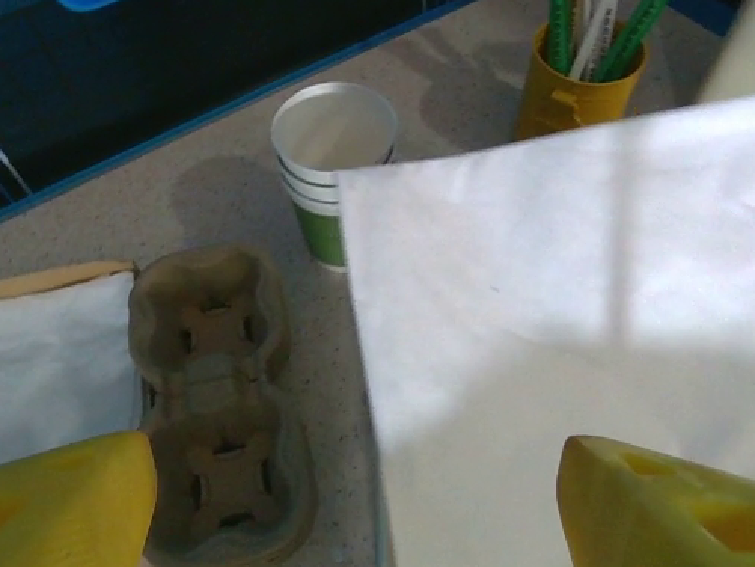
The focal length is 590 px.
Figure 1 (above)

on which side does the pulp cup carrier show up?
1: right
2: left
2
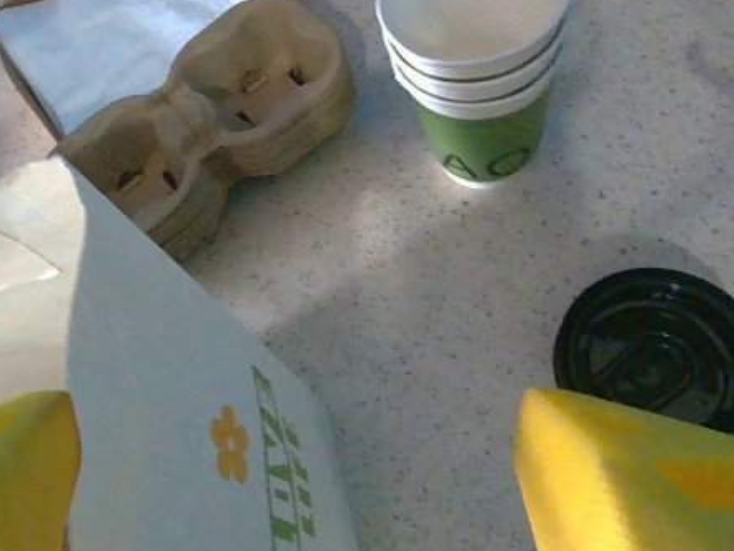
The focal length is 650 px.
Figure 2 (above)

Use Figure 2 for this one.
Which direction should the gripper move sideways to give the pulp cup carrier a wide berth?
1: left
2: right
2
